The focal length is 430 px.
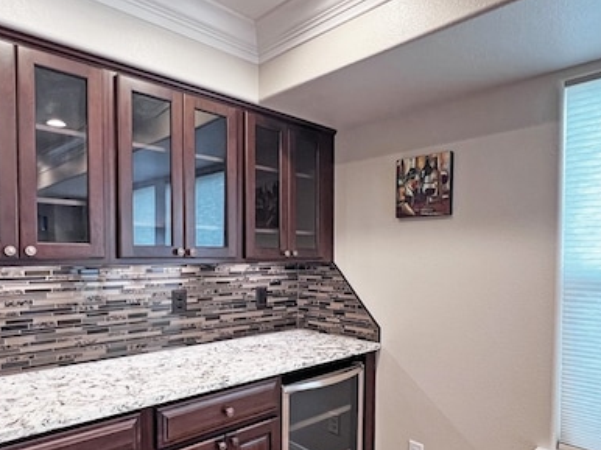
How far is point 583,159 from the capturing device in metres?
1.79

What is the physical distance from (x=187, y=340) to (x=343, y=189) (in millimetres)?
1278

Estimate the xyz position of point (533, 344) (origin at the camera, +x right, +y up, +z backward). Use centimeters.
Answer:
(102, -53, -184)

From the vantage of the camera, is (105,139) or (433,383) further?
(433,383)

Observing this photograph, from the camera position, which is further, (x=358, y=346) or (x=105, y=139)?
(x=358, y=346)

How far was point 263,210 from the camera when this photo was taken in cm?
234

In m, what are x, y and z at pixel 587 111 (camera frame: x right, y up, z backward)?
(1.16, 0.45, -1.80)

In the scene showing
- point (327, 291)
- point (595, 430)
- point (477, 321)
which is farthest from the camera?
point (327, 291)

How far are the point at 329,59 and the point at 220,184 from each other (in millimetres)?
759

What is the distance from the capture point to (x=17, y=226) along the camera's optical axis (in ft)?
5.02

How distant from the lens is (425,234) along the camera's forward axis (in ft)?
7.39

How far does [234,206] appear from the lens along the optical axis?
2.17 m

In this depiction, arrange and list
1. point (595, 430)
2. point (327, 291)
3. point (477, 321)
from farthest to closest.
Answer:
point (327, 291) > point (477, 321) > point (595, 430)

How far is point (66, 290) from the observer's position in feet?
6.16

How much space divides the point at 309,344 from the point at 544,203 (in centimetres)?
134

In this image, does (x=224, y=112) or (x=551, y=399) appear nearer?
(x=551, y=399)

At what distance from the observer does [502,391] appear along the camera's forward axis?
1.91 meters

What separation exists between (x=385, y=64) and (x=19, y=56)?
1353 millimetres

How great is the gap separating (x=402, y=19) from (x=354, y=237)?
1259 millimetres

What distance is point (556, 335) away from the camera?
70.1 inches

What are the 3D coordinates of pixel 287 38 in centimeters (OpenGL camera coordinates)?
(-6, 84, -207)

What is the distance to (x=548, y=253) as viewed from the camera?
72.1 inches

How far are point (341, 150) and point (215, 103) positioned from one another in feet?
2.90
